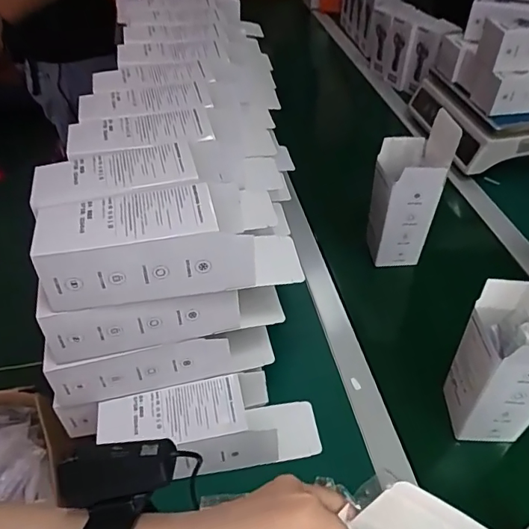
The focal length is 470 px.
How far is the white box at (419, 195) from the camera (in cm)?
71.4
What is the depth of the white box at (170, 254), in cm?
46.7
